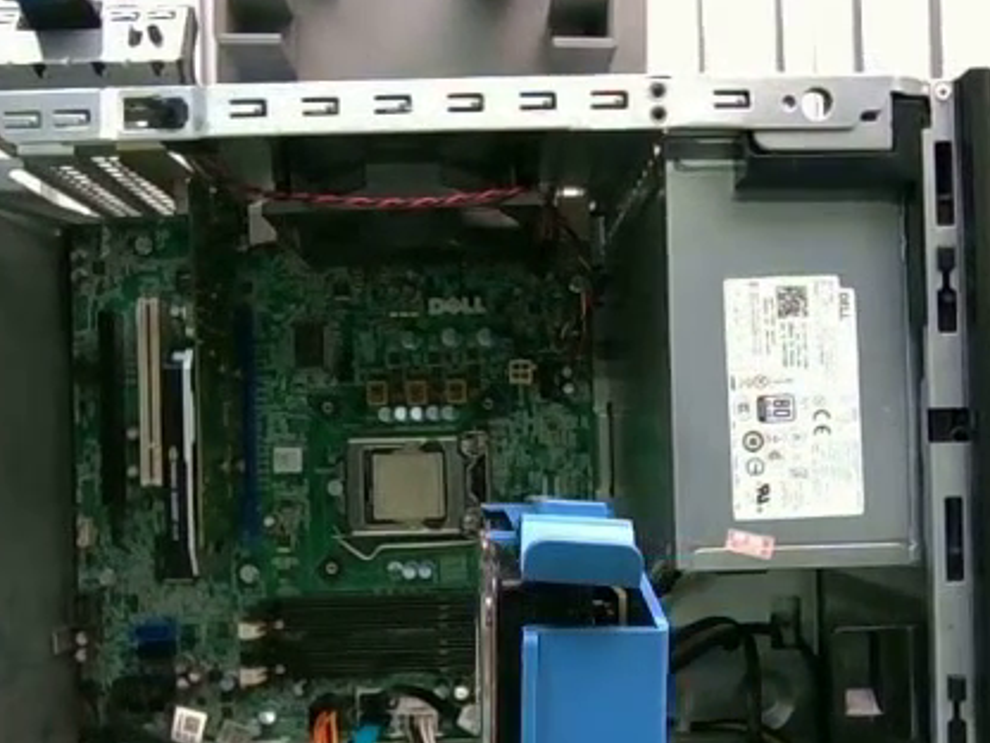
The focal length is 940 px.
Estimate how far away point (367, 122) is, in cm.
28.4
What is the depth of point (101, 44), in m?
0.322
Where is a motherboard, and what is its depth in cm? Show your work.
Location: (301, 420)
Endpoints: (78, 479), (594, 475)
Apparent size = sqrt((594 - 78)^2 + (479 - 475)^2) = 516 px
Physical size: about 24.0 cm
Distance = focal length * physical size / apparent size = 940 * 24.0 / 516 = 43.7 cm
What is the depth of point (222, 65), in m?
0.432
